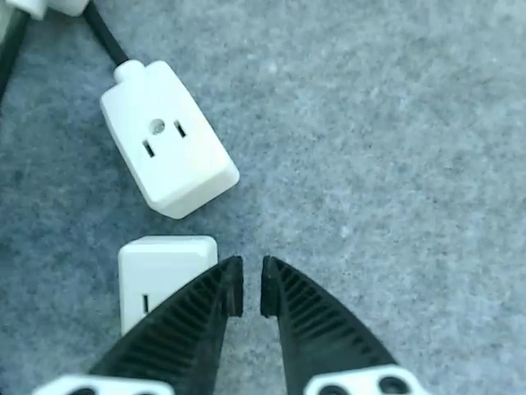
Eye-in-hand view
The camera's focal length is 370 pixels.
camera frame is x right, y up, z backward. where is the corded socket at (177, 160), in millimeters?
(-32, 12, -123)
